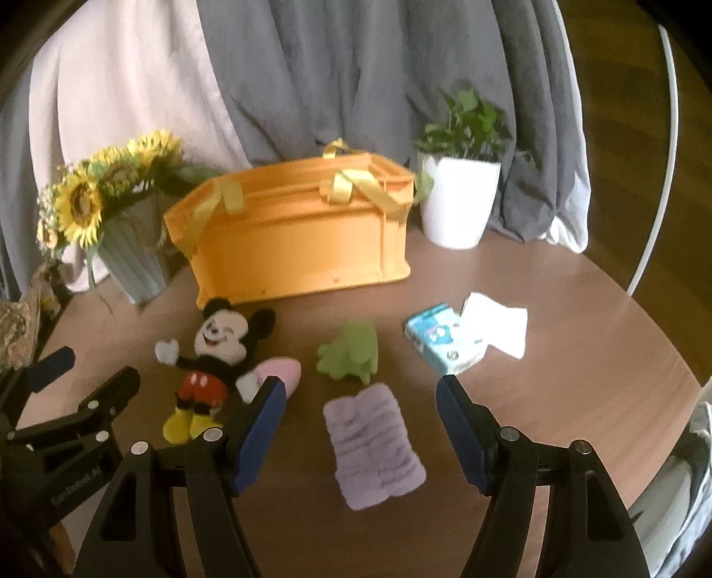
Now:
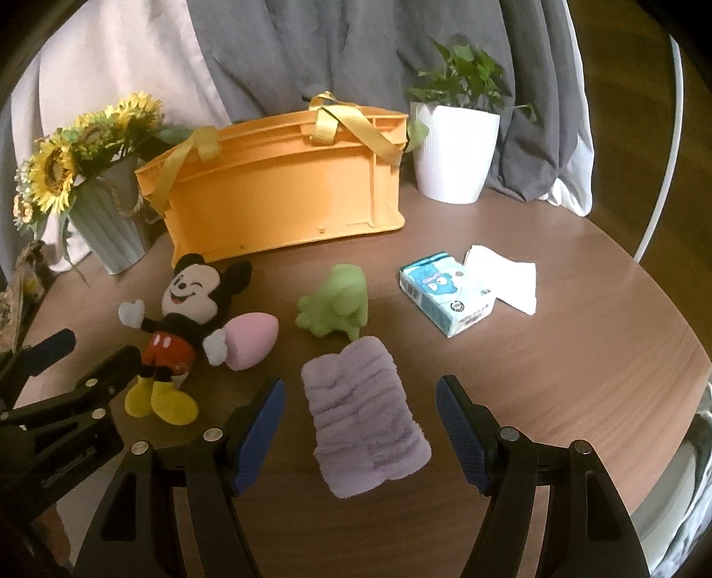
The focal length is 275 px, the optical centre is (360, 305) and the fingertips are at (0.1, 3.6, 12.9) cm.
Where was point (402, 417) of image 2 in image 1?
[404, 448]
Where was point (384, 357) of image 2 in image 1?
[390, 401]
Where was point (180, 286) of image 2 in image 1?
[212, 330]
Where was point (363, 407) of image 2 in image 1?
[373, 440]
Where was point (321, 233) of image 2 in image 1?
[336, 282]
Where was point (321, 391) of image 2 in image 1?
[340, 426]
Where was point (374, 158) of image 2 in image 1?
[384, 216]
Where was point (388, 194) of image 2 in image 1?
[396, 247]
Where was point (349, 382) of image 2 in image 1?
[363, 420]
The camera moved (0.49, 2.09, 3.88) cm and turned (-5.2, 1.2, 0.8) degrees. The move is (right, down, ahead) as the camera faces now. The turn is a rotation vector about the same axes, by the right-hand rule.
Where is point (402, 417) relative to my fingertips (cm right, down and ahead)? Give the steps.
In image 1: (404, 448)
Lens distortion: too large to triangulate
Estimated depth ≈ 11.8 cm
Right of the camera ≈ 2.0 cm
Down from the camera ≈ 5.1 cm
From the fingertips = (right, down, depth) - fingertips = (2.0, 5.1, 11.8) - (0.1, 3.6, 12.9) = (1.9, 1.5, -1.1) cm
Between the fingers? maybe
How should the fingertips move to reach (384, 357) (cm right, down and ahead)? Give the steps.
In image 1: (390, 401)
Lens distortion: too large to triangulate
Estimated depth ≈ 14.1 cm
Right of the camera = (x - centre x) × depth / focal length = (384 - 360) × 14.1 / 275 = 1.2 cm
Down from the camera = (y - centre y) × depth / focal length = (357 - 305) × 14.1 / 275 = 2.7 cm
From the fingertips = (right, down, depth) - fingertips = (1.2, 2.7, 14.1) - (0.1, 3.6, 12.9) = (1.1, -0.9, 1.2) cm
Between the fingers? maybe
